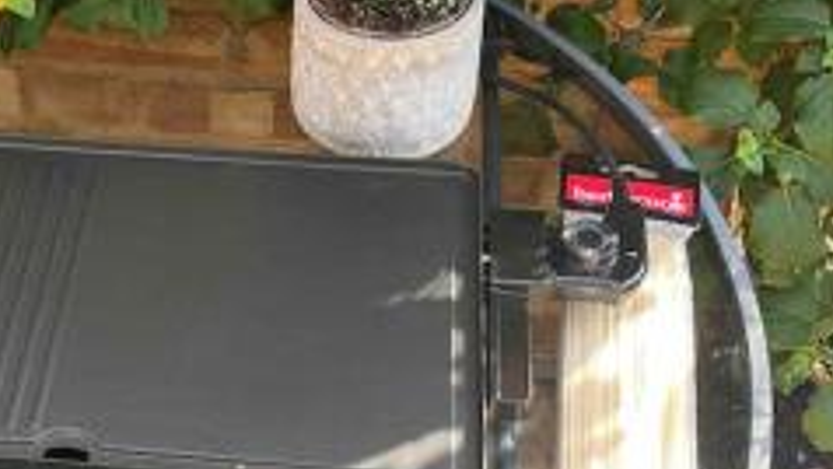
Input: Work out how far the white plant pot @ x=383, y=82 is from the camera's viewpoint. [feet] Number only.
Output: 5.2
Input: Looking at this photo, what's the depth of the black electric griddle (feet)? Number only.
Output: 4.9
Input: Guess how far the spot at x=341, y=376 is from the lens. [feet] Number only.
Output: 4.8
